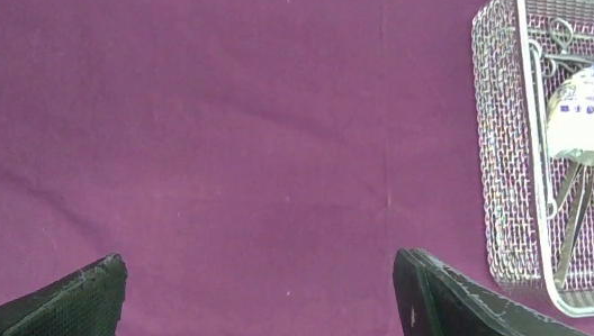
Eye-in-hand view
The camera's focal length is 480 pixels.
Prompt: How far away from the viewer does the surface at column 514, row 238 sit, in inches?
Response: around 13.5 inches

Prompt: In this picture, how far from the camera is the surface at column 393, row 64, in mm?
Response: around 377 millimeters

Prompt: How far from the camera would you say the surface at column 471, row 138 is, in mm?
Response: around 388 millimeters

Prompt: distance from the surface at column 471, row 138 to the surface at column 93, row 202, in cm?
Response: around 28.5 centimeters

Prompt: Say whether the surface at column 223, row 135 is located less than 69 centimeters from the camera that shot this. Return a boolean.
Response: true

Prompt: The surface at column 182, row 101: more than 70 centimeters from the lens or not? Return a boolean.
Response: false

